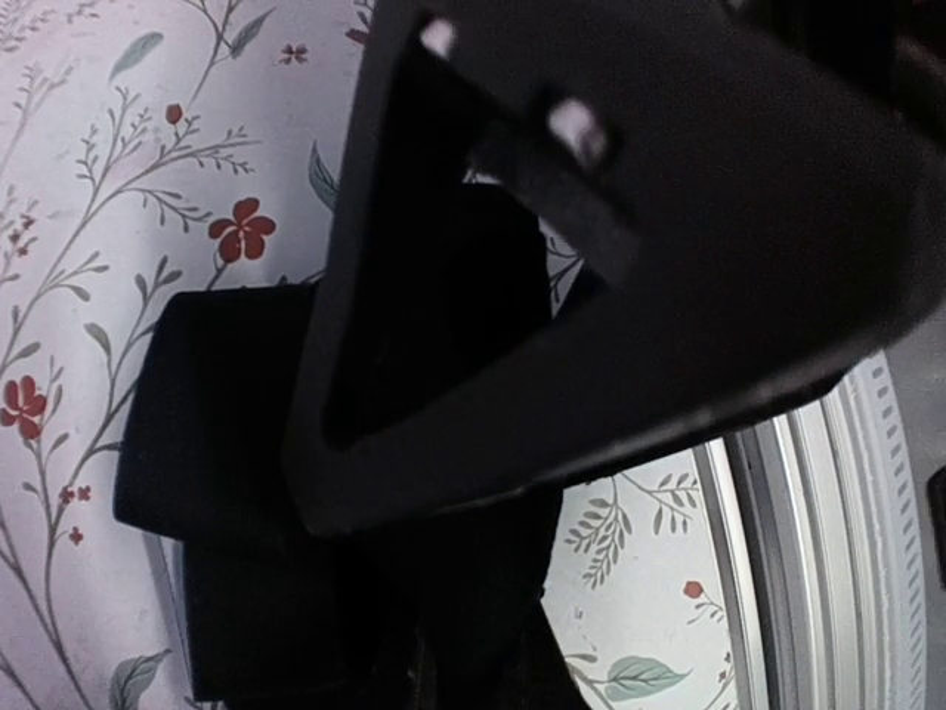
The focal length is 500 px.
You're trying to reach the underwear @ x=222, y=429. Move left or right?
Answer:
My answer: left.
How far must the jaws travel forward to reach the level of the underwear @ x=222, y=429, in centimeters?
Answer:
Still 0.5 cm.
